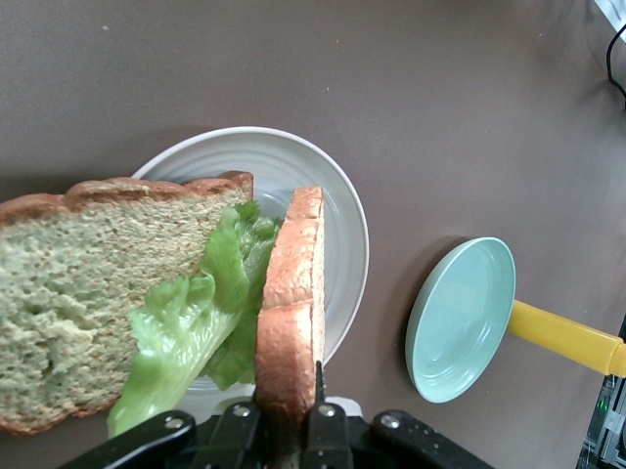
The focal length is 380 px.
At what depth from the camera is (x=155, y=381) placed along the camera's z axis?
0.487ft

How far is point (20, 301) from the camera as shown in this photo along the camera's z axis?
0.145 meters

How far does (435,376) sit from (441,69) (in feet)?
1.087

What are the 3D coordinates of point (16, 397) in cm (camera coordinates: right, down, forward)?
(-12.1, 6.4, 15.2)

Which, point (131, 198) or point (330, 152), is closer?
point (131, 198)

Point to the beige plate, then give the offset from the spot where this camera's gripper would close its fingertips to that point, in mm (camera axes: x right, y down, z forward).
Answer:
(337, 201), offset (26, -90, 117)

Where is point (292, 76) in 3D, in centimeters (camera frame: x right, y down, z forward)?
(-1.6, -10.9, 25.4)

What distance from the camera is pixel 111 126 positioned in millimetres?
197

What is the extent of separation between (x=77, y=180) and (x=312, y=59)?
16.6 cm

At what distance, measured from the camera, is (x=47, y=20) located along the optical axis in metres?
0.173

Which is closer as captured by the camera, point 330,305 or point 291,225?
point 291,225

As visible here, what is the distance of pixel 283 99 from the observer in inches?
10.00

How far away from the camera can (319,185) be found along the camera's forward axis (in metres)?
0.269

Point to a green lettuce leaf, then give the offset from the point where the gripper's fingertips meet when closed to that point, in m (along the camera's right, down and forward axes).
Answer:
[196,313], offset (-0.045, -0.028, 0.010)

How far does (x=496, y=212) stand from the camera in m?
0.462

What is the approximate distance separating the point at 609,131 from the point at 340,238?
0.610m

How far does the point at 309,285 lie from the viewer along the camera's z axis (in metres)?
0.136

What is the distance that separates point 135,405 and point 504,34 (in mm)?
451

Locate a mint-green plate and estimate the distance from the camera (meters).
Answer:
(461, 322), 0.463 meters

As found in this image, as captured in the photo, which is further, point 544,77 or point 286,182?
point 544,77
